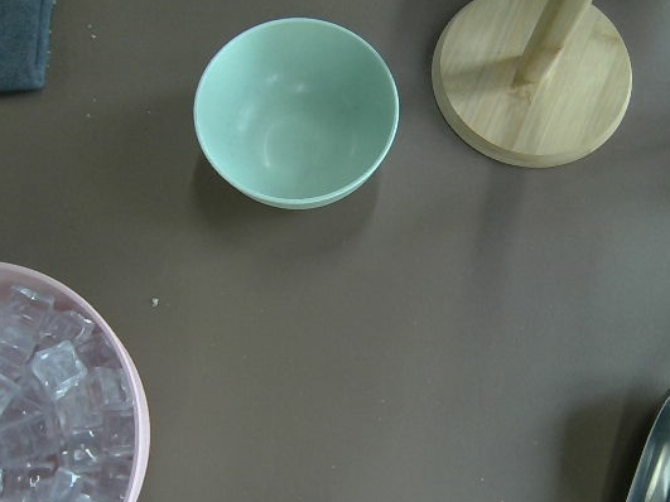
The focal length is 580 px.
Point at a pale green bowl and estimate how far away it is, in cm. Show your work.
Pixel: (295, 106)
Edges: (218, 53), (374, 169)
Size in the image = √((374 − 218)² + (169 − 53)²) = 194 px
Real size ≈ 13.2 cm
Distance from the camera = focal length × real size ÷ size in the image = 580 × 13.2 ÷ 194 = 39.5 cm
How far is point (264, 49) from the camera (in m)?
0.403
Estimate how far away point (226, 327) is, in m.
0.409
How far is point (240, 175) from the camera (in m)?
0.401
